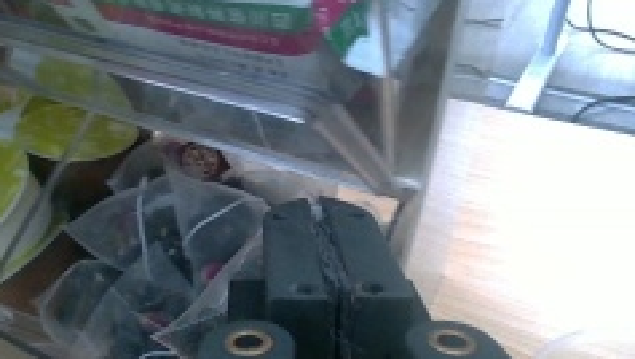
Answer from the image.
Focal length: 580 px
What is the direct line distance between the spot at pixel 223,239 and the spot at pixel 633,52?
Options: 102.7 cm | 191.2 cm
191.2 cm
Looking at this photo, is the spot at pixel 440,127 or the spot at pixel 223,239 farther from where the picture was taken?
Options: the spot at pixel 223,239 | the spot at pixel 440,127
the spot at pixel 223,239
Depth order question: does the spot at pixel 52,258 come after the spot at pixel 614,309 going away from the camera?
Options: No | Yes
No
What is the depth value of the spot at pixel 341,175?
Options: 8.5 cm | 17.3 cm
17.3 cm
